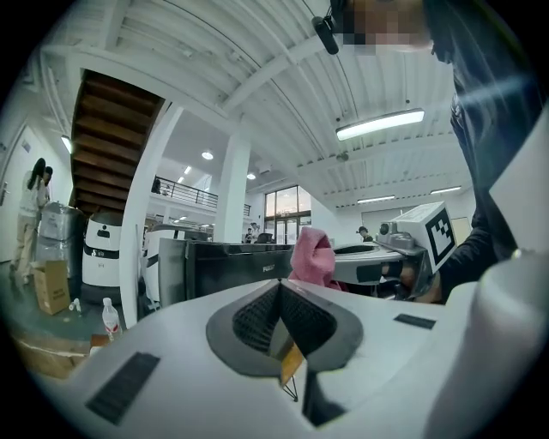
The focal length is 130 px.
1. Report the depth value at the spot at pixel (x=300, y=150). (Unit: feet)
about 7.7 feet
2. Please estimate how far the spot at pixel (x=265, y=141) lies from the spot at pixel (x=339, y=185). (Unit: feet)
about 9.1 feet
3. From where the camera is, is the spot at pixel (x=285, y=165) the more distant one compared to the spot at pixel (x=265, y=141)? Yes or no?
yes
